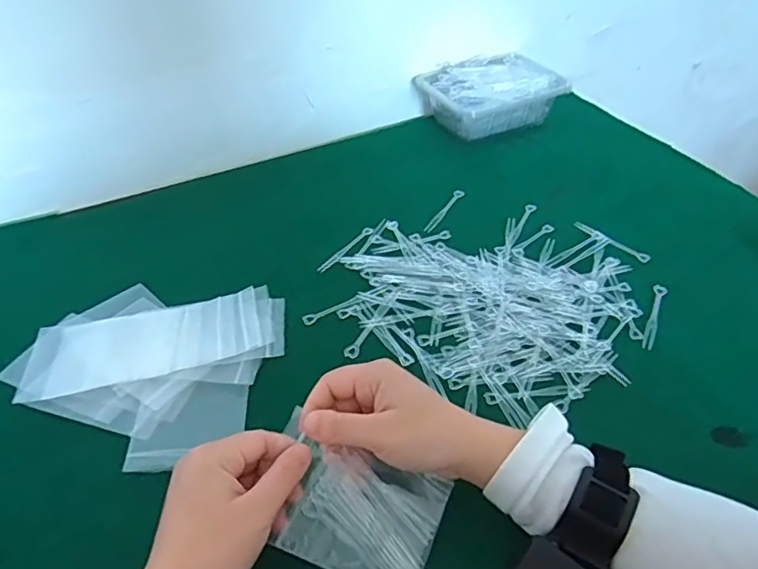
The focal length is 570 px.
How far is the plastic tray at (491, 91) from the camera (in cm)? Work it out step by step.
Opposite edges: (431, 114), (567, 80)
Actual span ≈ 18.9 cm
Apparent span = √((567 − 431)² + (114 − 80)²) = 140 px
Distance from the camera = focal length × actual span / apparent span = 570 × 18.9 / 140 = 77.0 cm
